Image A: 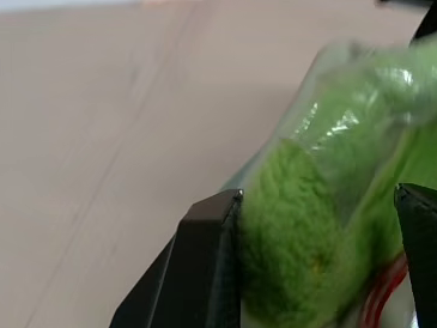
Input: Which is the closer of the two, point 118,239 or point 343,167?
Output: point 343,167
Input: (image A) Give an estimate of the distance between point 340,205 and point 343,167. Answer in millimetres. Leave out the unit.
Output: 7
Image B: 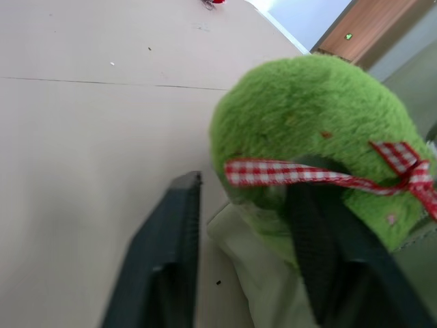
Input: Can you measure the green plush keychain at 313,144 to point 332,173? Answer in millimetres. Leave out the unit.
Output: 11
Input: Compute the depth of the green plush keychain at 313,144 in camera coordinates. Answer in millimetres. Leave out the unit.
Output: 82
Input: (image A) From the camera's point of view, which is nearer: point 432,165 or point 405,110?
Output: point 405,110
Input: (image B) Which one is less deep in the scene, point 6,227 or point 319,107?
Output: point 319,107
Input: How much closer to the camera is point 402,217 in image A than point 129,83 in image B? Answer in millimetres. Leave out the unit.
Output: 139
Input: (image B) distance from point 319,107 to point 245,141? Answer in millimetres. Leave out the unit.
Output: 24
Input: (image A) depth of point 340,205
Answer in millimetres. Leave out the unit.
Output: 85
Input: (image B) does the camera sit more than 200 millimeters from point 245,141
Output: no
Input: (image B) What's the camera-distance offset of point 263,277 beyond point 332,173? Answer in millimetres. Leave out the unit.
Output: 44
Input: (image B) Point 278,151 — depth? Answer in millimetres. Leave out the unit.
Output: 84
